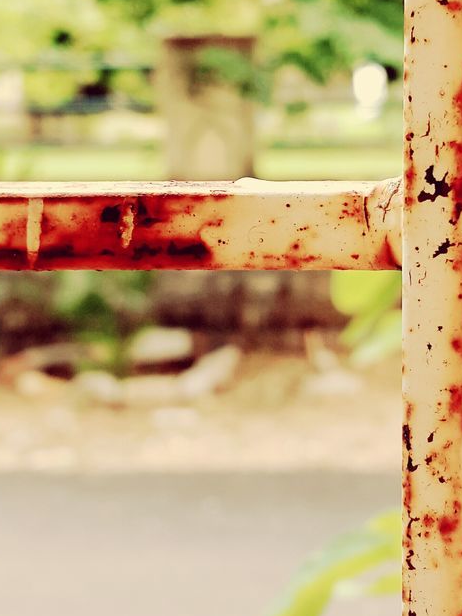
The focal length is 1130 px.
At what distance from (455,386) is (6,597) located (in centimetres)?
331

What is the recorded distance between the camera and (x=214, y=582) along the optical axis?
3.56m

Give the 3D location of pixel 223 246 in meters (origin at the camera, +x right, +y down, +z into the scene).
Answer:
(0.00, -0.02, 0.41)

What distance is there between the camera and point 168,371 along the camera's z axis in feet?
19.8

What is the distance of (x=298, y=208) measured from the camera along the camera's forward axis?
0.41 metres

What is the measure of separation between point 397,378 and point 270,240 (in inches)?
221

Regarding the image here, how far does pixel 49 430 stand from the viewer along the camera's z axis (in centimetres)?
522

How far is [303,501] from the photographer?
4.32m

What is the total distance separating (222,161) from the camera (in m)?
6.69

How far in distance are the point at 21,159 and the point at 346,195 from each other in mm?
7237

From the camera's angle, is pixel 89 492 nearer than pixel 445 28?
No

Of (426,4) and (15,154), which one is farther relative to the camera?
(15,154)

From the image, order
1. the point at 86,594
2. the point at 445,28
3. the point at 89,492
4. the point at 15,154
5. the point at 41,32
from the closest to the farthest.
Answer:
the point at 445,28, the point at 86,594, the point at 89,492, the point at 15,154, the point at 41,32

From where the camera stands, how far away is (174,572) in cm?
366

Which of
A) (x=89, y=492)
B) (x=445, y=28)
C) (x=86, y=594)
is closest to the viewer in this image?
(x=445, y=28)

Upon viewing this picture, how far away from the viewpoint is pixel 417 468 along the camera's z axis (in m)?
0.39

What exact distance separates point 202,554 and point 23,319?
286 cm

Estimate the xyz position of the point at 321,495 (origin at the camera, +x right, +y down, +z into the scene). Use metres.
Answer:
(0.35, 0.71, 4.37)

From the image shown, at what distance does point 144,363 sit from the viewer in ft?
19.6

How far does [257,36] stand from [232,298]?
5.11 ft

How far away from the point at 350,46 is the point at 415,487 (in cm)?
507

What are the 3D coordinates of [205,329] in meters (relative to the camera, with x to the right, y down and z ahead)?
(-0.14, 0.12, 6.35)

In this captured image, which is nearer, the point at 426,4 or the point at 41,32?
the point at 426,4
